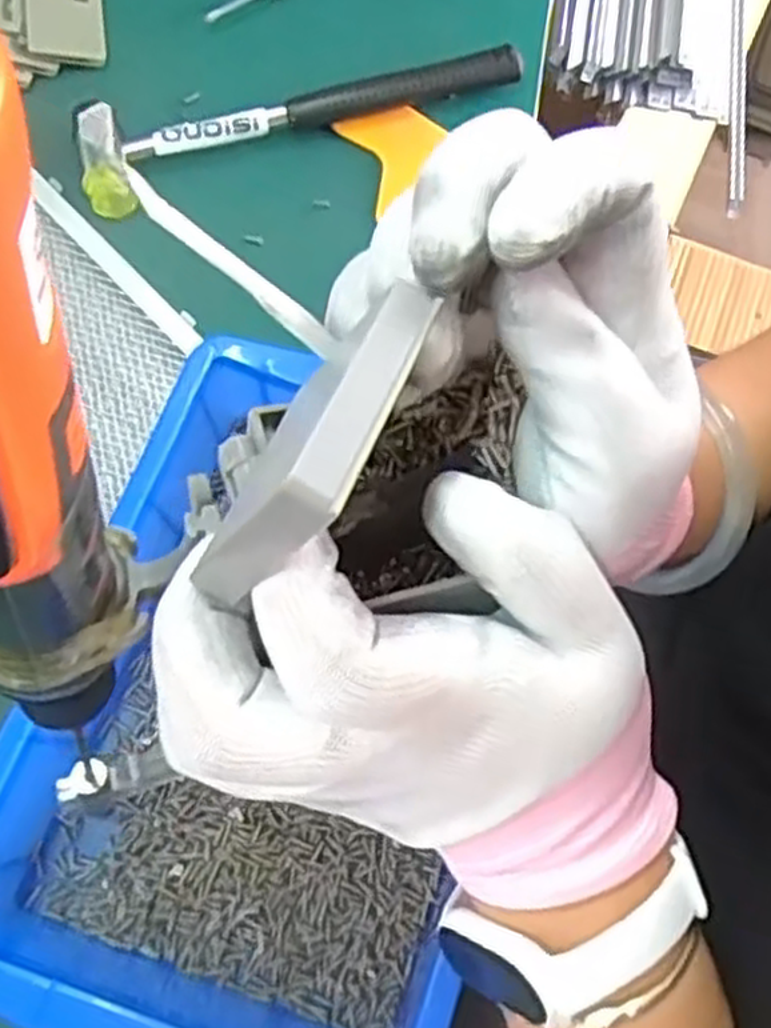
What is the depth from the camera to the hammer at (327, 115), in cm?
51.6
